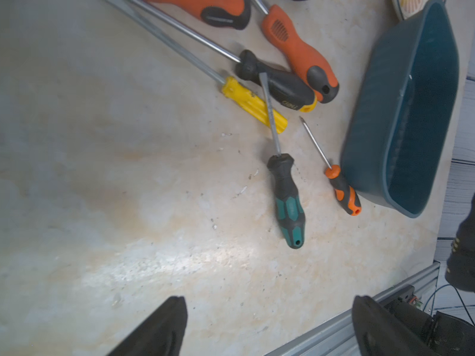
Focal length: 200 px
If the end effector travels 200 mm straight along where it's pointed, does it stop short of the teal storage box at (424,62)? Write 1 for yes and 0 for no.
1

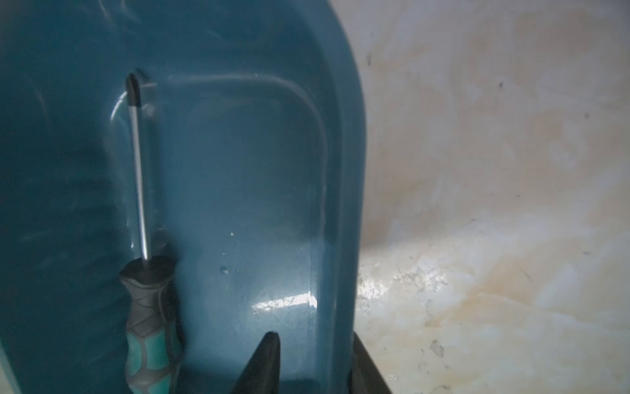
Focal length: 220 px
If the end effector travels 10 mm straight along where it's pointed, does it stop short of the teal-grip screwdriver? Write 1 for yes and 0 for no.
1

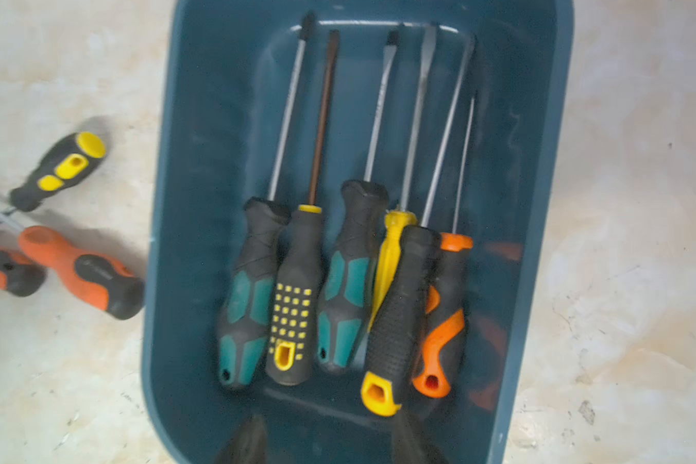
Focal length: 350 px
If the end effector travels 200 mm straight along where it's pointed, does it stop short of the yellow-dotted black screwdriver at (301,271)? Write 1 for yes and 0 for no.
0

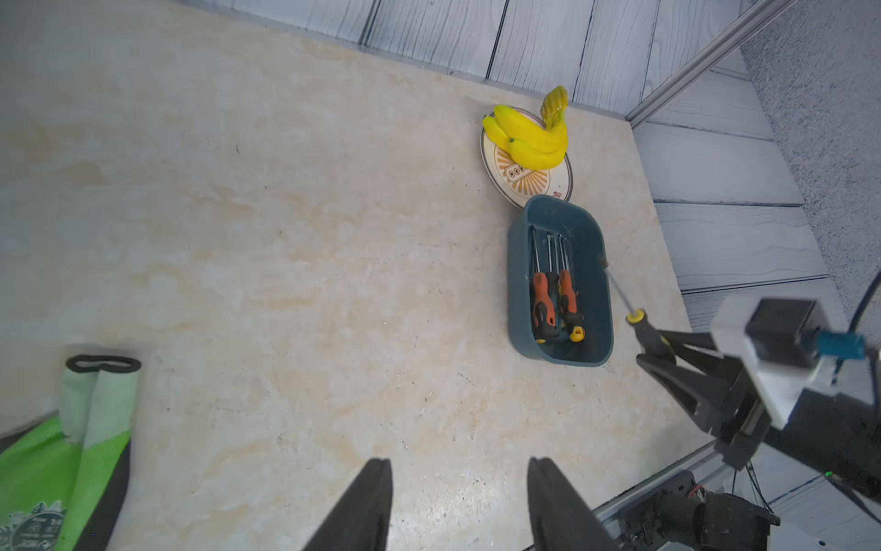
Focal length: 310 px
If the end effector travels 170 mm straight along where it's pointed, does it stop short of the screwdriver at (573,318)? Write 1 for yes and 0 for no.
1

